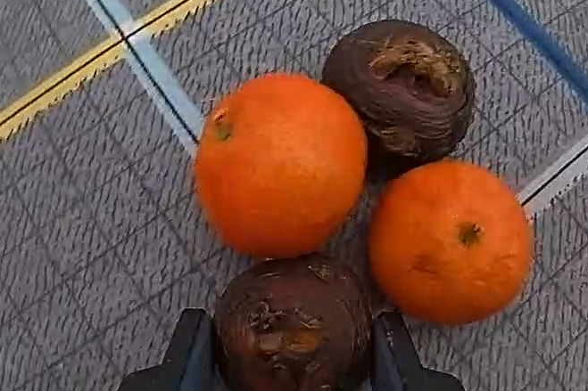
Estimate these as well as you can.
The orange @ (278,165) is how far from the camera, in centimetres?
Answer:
10.6
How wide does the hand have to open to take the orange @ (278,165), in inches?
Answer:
1.4
